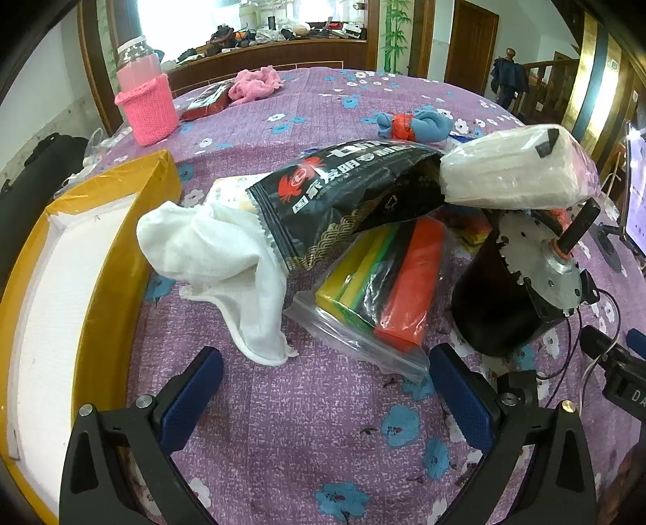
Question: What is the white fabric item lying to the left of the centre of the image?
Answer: A white sock or glove

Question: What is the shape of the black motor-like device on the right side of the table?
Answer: Its body is cylindrical.

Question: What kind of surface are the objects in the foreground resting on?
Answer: A purple floral tablecloth

Question: Check which of the purple flowered tabletop at 315,424 and point 412,218 is farther from the camera.
Answer: point 412,218

